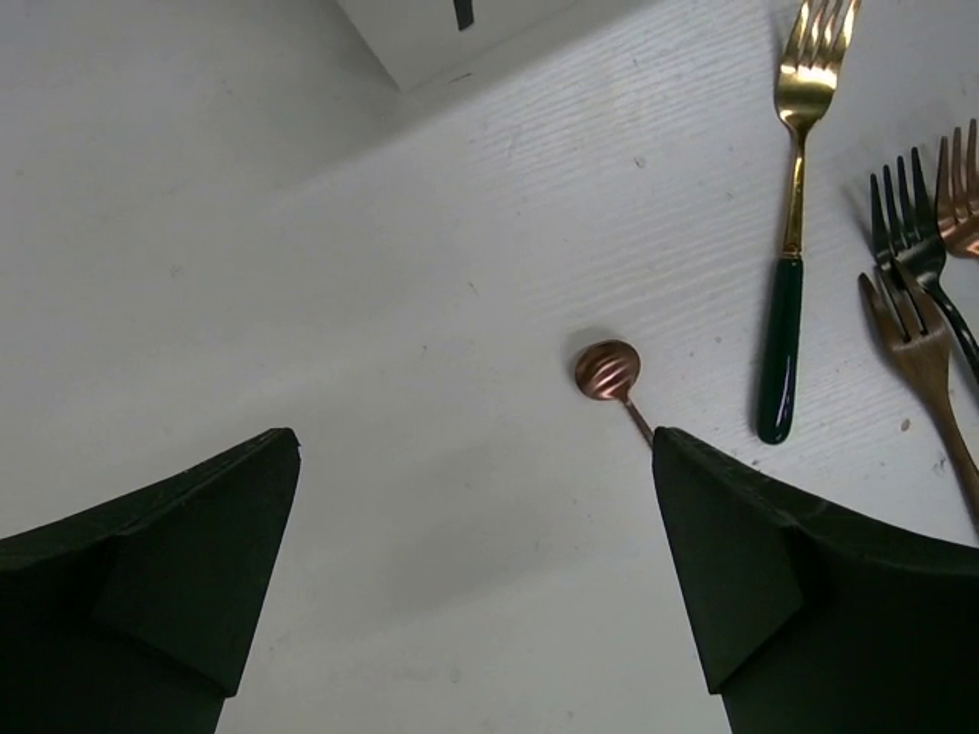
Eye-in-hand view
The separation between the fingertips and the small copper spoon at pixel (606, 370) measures 126 mm.
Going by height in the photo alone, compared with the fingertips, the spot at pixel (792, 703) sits lower.
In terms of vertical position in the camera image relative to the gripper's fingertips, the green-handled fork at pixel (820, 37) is further up.
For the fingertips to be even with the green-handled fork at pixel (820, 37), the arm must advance 173 mm.
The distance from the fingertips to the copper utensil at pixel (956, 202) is 239 mm.
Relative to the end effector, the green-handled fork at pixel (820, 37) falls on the right.
